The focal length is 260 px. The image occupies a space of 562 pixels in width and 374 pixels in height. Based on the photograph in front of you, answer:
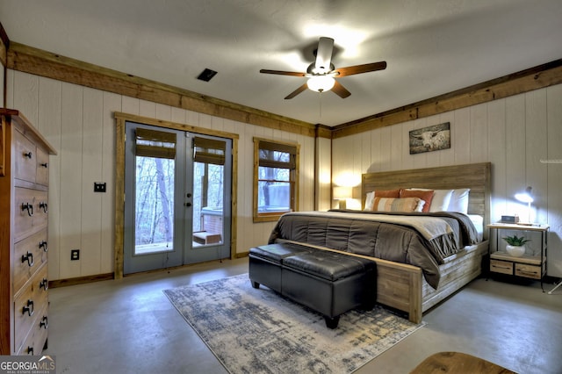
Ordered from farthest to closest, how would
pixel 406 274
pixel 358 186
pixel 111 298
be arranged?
pixel 358 186, pixel 111 298, pixel 406 274

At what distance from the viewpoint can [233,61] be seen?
3.02m

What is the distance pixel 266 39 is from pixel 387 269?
2478 mm

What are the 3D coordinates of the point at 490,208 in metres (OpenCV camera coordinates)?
(2.88, 0.30, 3.55)

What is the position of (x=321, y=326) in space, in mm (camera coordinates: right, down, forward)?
(325, 1106, 2051)

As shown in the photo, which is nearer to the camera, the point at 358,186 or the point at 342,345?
the point at 342,345

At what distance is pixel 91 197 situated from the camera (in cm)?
317

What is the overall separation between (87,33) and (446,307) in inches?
170

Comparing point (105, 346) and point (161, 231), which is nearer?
point (105, 346)

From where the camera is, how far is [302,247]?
9.55 ft

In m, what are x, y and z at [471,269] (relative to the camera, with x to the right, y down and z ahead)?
(2.27, 0.98, 3.08)

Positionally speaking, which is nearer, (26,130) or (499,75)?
(26,130)

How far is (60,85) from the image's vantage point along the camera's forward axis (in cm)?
296

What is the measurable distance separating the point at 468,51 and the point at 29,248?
4037mm

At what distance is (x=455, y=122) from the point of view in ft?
12.9

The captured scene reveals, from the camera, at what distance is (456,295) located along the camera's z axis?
2725 mm

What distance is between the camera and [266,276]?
2648mm

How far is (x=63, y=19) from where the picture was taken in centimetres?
231

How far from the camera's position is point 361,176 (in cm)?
520

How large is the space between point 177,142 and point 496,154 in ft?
14.7

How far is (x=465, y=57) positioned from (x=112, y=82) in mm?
4231

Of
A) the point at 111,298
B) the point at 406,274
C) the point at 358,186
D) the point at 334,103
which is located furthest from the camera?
the point at 358,186

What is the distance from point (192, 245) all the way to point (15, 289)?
2.79 meters
